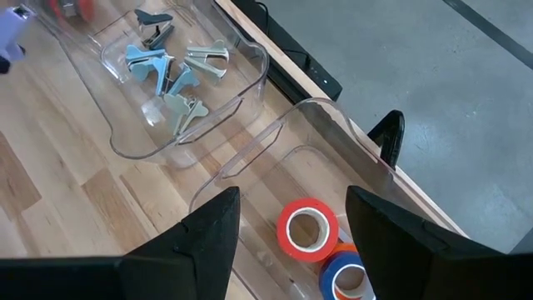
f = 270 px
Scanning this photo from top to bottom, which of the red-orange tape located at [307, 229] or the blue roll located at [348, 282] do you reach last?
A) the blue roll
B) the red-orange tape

A)

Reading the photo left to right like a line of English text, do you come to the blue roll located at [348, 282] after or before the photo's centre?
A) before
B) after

B)

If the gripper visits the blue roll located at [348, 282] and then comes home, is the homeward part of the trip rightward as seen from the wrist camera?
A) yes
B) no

B)

